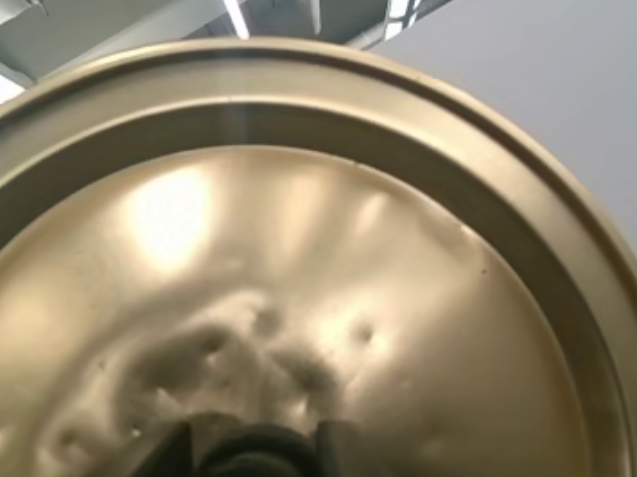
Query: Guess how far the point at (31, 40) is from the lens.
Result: 2.88 meters
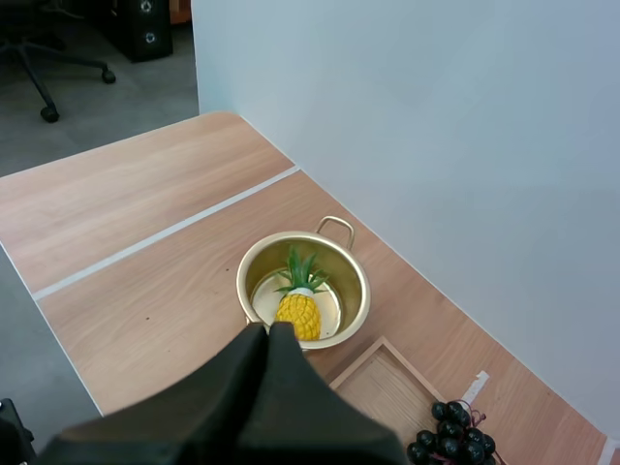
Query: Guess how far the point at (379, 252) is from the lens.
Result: 0.61 meters
